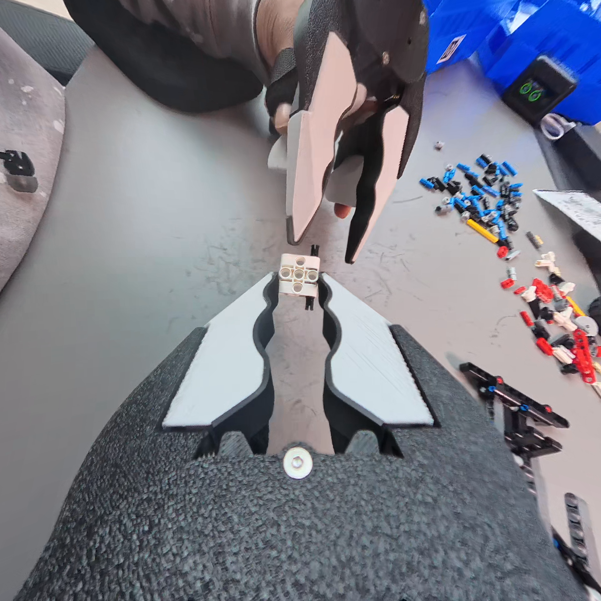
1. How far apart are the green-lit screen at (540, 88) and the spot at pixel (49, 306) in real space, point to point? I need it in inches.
25.9 inches
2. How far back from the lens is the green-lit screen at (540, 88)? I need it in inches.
15.3 inches
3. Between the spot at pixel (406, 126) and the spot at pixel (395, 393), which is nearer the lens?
The spot at pixel (395, 393)
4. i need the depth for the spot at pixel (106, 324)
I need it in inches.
5.9 inches
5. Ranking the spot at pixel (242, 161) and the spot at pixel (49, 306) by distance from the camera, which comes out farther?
The spot at pixel (242, 161)
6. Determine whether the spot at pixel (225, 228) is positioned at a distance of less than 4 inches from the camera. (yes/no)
No
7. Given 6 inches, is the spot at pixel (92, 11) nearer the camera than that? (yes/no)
No
